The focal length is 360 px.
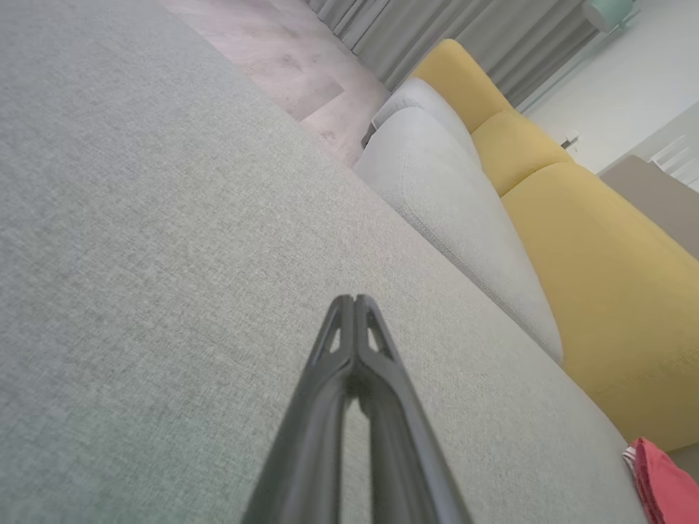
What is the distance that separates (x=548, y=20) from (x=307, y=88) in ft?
8.222

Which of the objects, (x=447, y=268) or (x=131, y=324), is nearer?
(x=131, y=324)

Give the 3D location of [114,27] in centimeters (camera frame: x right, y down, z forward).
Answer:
(-17.4, -17.5, 26.2)

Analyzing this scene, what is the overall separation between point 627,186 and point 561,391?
152.7 centimetres

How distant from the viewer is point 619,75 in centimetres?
219.1

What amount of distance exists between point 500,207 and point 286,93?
3.235 feet

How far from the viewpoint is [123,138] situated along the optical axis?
194mm

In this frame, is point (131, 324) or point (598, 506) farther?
point (598, 506)

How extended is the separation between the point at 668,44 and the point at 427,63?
142.0 centimetres

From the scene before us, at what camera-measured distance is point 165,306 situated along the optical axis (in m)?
0.154

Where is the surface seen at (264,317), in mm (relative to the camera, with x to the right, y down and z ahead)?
(-44, 29, 185)

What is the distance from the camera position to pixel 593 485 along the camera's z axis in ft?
1.089

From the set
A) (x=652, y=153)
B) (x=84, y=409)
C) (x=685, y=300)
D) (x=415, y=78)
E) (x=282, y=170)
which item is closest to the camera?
(x=84, y=409)

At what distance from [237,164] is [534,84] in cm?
375.2

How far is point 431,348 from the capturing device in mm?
271

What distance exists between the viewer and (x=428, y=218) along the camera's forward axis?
2.094ft

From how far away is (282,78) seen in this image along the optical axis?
62.69 inches

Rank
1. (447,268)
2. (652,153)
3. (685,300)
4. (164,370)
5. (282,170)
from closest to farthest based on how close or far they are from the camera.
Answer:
(164,370) → (282,170) → (447,268) → (685,300) → (652,153)

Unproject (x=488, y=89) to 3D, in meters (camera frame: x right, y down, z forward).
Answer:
(0.974, -1.205, 2.498)

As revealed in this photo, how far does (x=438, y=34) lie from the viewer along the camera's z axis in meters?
3.141

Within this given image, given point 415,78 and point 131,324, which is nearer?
point 131,324

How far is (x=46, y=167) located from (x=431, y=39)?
12.052ft

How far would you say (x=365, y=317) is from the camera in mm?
91
